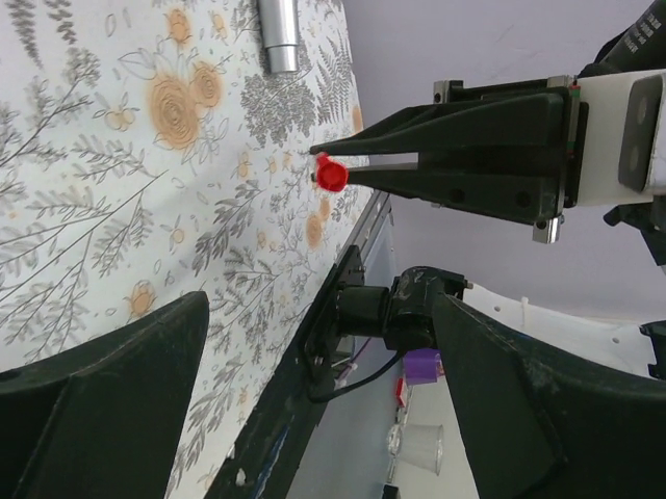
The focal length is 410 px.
The point at (71,119) appears at a camera distance of 19.2 cm.
In this image, the depth of the point at (306,462) is roughly 44.0 cm.
Looking through the camera, the point at (469,424) is about 11.4 cm away.
The point at (477,105) and the point at (469,140) sit about 2.3 cm from each other.
Along the camera's viewing axis, the point at (469,140) is 19.7 cm out.
Measured in 3D, the distance from the point at (469,424) to the point at (331,333) is 37.2 cm.
Of the point at (331,333) and the point at (477,105), nearest the camera position is the point at (477,105).
The z-distance from the camera to the point at (470,398) is 11.3 cm.
